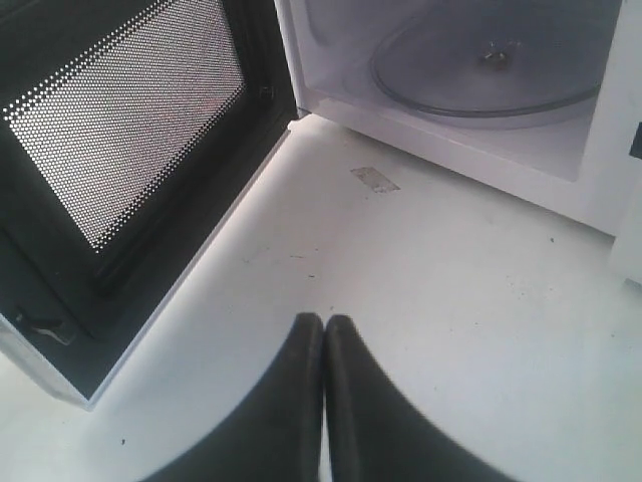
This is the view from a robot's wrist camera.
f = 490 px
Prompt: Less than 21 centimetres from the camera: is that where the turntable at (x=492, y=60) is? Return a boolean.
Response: False

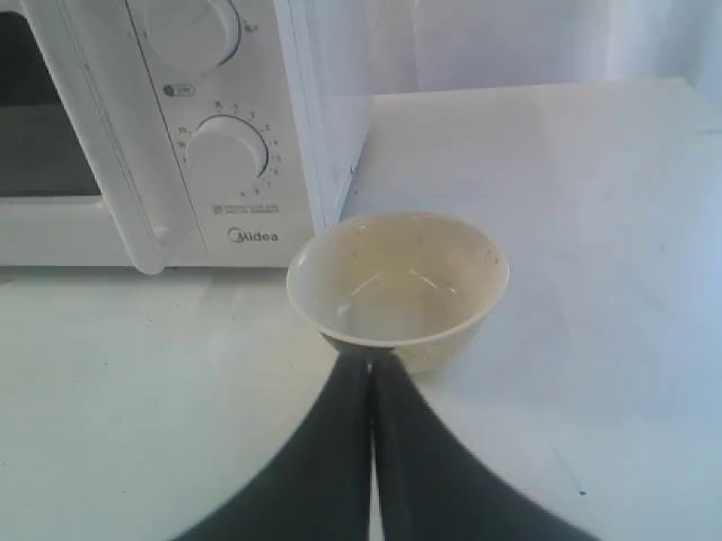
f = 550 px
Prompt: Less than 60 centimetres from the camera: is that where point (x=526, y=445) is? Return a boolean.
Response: True

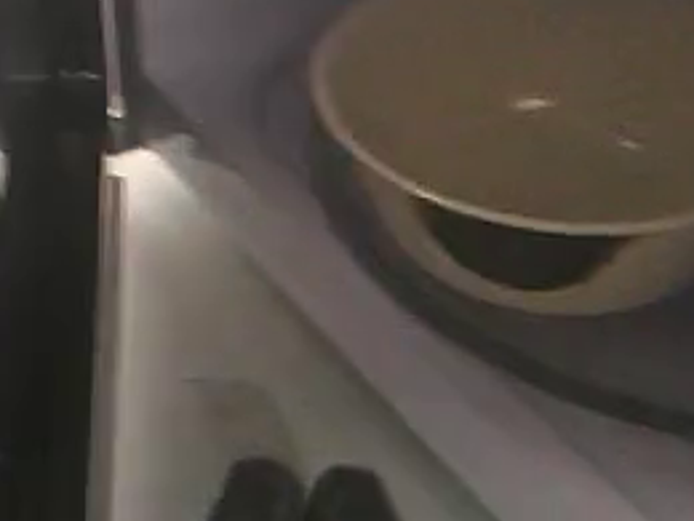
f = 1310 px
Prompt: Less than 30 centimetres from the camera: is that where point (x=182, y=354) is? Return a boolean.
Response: False

